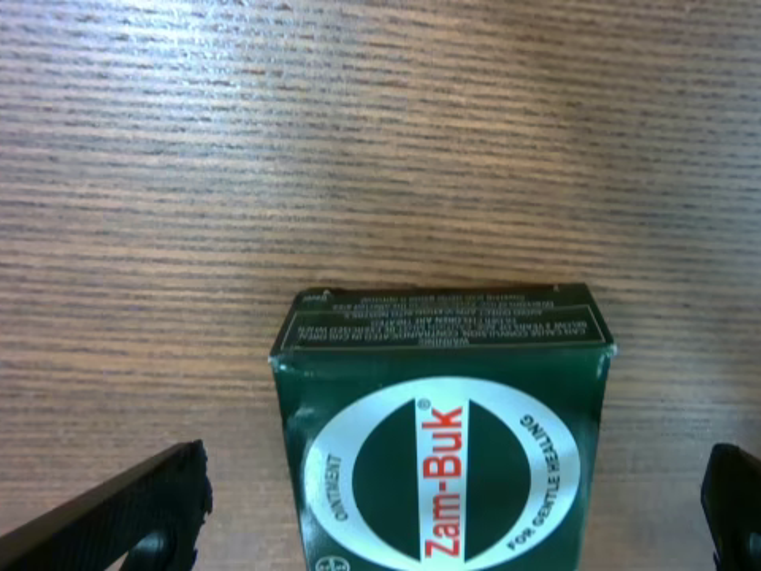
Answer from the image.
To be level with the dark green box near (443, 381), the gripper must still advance 0.2 in.
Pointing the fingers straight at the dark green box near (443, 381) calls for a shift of 0.1 in to the left and 0.6 in up.
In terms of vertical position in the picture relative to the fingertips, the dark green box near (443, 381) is further up.
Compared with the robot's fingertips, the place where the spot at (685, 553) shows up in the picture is lower.
